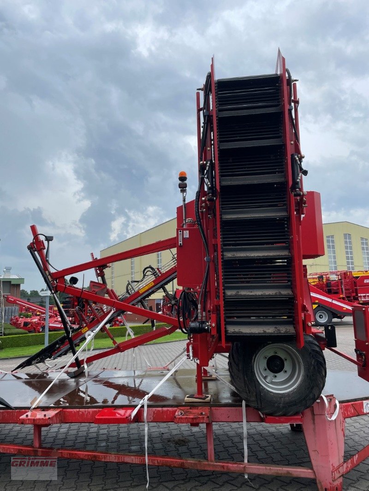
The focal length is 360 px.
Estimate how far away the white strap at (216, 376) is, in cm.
378.9
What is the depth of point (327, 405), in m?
3.246
